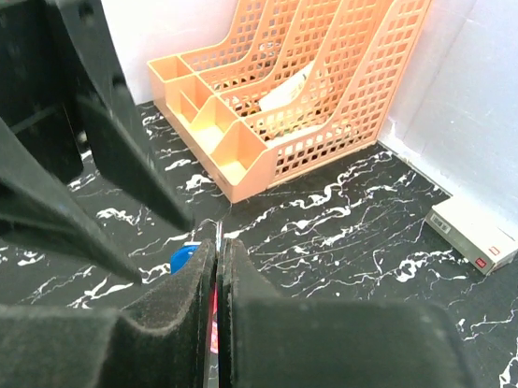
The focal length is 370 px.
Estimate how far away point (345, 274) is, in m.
0.50
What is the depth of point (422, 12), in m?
0.51
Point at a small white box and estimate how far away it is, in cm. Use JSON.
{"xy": [466, 227], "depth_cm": 52.4}
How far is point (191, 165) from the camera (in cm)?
63.6
